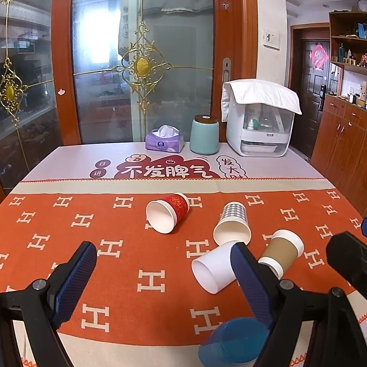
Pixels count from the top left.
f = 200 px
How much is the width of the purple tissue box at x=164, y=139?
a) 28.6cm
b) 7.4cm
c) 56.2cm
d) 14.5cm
d
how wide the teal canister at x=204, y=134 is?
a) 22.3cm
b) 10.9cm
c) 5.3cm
b
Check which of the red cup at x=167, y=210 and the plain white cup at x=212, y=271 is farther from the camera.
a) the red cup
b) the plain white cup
a
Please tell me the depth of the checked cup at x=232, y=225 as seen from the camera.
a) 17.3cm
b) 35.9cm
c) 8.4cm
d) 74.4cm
b
